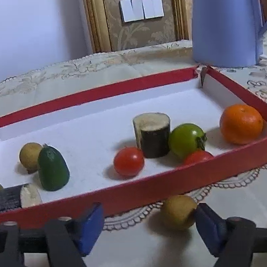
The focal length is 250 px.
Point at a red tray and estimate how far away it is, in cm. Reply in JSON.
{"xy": [124, 195], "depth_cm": 17.3}
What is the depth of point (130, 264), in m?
0.15
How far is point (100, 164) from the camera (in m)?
0.24
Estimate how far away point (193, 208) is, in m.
0.16
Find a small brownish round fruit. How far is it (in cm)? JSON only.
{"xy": [178, 212], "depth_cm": 15.9}
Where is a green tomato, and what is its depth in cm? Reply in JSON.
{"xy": [186, 140], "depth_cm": 21.3}
